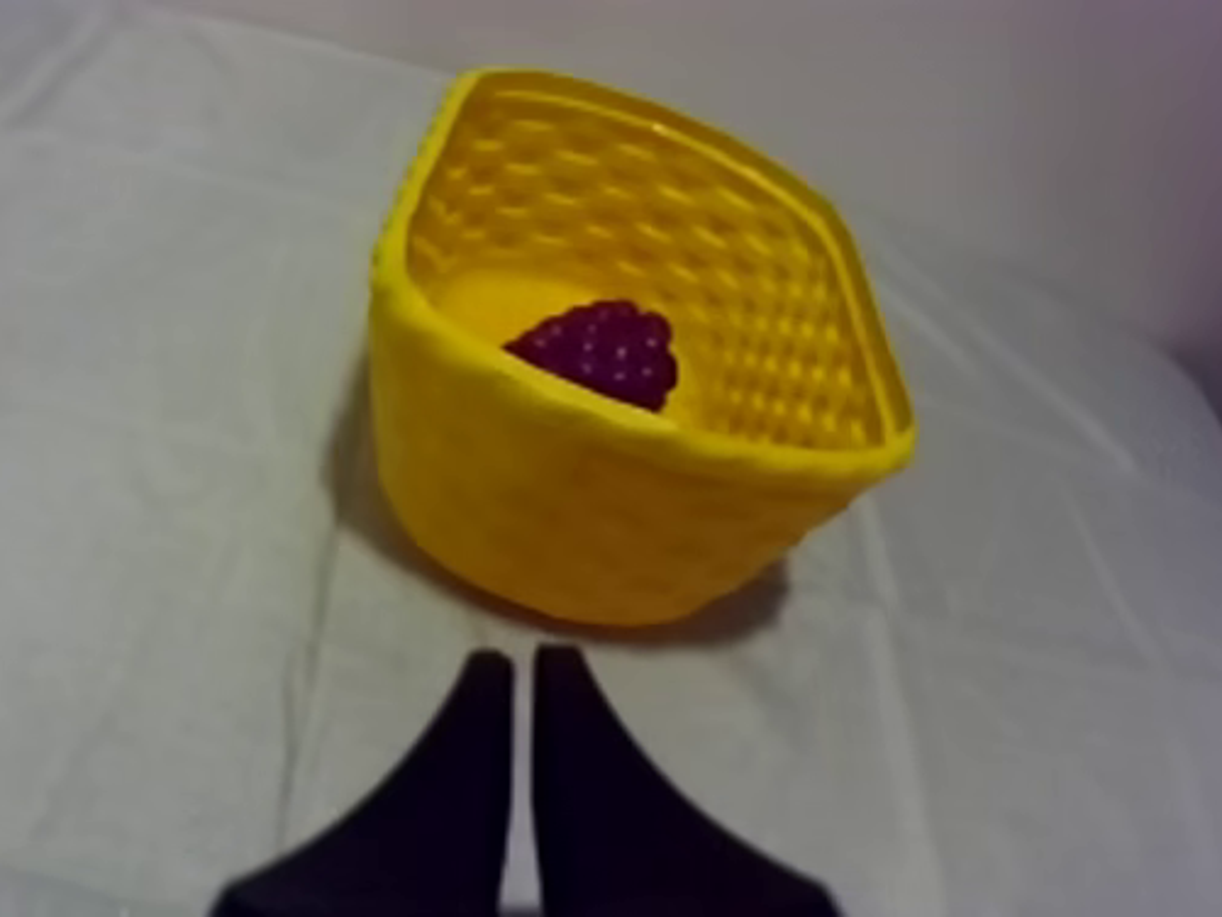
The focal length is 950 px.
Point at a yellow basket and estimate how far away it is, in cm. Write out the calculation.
Pixel: (642, 501)
Edges: (372, 263), (878, 480)
Apparent size = sqrt((878 - 372)^2 + (480 - 263)^2) = 551 px
Physical size: about 15.8 cm
Distance from the camera = focal length * physical size / apparent size = 950 * 15.8 / 551 = 27.2 cm
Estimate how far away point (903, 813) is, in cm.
31.6
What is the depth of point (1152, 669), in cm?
42.4
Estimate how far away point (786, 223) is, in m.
0.40
